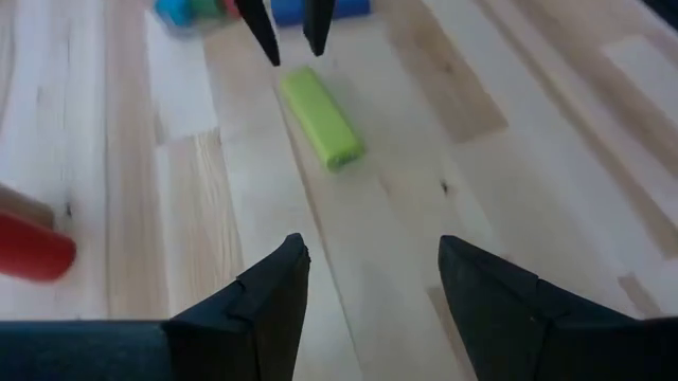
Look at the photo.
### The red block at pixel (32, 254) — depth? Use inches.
Roughly 7.0 inches

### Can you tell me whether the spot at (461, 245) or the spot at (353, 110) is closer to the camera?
The spot at (461, 245)

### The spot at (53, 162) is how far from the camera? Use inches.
Roughly 9.2 inches

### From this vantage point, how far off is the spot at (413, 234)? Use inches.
Roughly 7.4 inches

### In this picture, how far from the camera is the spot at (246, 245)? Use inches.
Roughly 7.6 inches

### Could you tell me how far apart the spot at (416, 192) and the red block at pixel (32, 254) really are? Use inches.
Roughly 8.2 inches

